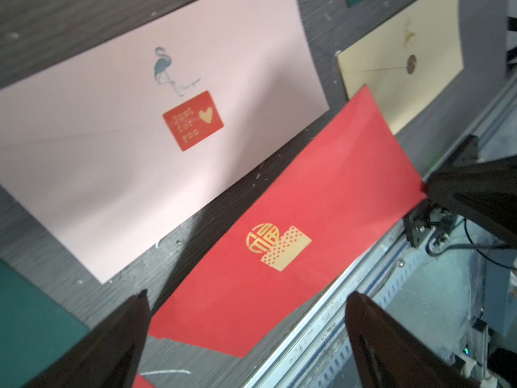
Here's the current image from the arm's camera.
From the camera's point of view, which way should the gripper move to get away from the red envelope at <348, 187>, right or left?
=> Left
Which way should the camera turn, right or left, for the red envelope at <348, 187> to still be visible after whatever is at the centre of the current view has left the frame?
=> Right
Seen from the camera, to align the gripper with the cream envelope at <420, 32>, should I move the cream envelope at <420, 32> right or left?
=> Left
